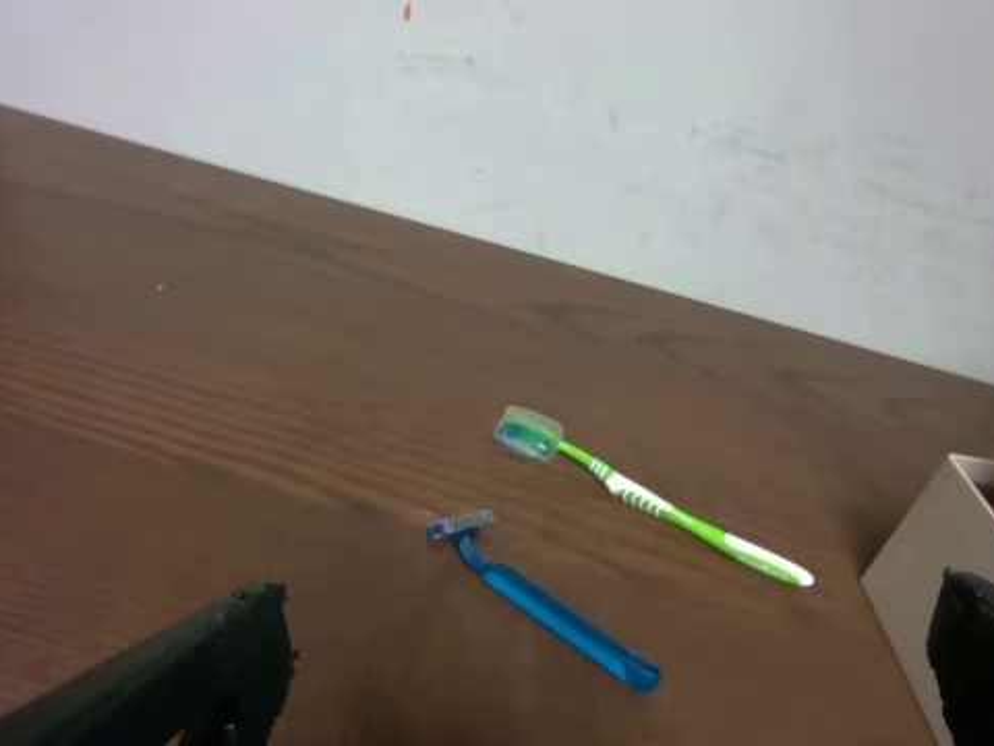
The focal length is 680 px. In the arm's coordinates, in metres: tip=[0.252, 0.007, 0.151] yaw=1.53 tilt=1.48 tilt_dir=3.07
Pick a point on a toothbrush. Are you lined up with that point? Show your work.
Toothbrush: at (531, 434)
Where the gripper would land, going straight down: below the picture
Gap right in the picture ≈ 0.007 m
Gap up in the picture ≈ 0.237 m
Picture right, in the arm's axes = (cos(yaw), sin(yaw)) = (cos(1.53), sin(1.53)) = (0.041, 0.999)
Picture up, in the arm's axes = (-sin(yaw), cos(yaw)) = (-0.999, 0.041)
Move = gap right * picture right + gap up * picture up = 0.007 * (0.041, 0.999) + 0.237 * (-0.999, 0.041) = (-0.236, 0.017) m
Target = tip + move = (0.252, 0.007) + (-0.236, 0.017) = (0.016, 0.024) m
Length of the move = sqrt((-0.236)^2 + 0.017^2) = 0.237 m
Lined up (within 0.02 m)? 0.237 >= 0.02, so no
